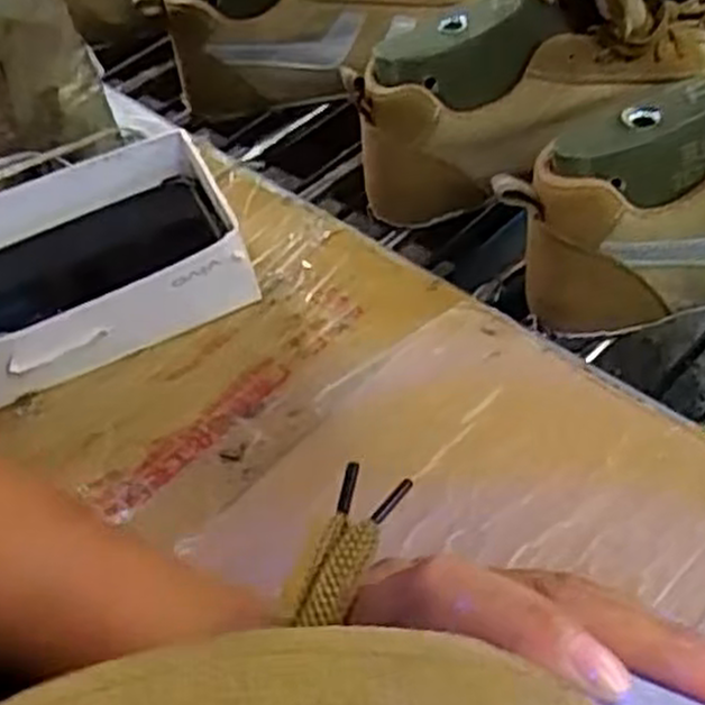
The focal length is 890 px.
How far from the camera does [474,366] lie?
0.42 m

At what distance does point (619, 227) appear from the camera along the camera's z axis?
0.42 meters

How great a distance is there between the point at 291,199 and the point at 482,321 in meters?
0.15

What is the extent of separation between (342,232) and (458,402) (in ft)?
0.47

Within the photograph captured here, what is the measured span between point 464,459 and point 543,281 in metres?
0.12

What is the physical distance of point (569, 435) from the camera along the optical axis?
0.39 m

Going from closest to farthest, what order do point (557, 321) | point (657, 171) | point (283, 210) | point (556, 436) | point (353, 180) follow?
point (556, 436), point (657, 171), point (557, 321), point (283, 210), point (353, 180)

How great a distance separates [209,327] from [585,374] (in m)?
0.20

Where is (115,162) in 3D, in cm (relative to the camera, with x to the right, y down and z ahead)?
(-13.0, -10.5, 49.6)

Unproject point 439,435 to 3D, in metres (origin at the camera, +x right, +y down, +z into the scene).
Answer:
(0.040, 0.038, 0.400)

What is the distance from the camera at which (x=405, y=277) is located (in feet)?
1.56

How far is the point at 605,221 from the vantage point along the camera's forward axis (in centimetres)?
42.0

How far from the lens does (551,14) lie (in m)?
0.52

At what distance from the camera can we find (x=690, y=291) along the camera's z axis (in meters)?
0.45

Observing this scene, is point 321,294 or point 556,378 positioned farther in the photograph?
point 321,294

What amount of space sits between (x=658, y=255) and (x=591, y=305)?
4.3cm

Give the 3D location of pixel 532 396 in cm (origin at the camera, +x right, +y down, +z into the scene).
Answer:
(8.2, 2.0, 40.2)

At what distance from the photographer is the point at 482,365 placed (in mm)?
422

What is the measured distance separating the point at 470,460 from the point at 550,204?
0.13 m

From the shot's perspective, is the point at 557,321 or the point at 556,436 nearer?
the point at 556,436

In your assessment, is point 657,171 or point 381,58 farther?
point 381,58

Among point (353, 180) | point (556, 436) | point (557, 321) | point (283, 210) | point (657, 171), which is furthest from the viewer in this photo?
point (353, 180)

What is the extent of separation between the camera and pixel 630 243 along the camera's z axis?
0.43 meters
